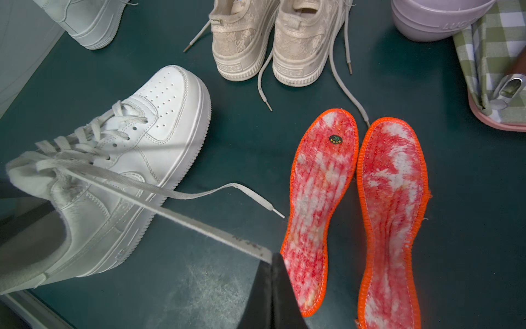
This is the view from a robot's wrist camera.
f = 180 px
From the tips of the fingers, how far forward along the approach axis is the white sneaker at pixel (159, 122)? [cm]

16 cm.

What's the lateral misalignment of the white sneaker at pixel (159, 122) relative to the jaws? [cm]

13 cm to the left.

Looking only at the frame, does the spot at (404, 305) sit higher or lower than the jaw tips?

Lower.

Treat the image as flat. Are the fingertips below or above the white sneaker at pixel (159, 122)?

Below.

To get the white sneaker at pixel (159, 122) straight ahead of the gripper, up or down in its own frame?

Up.

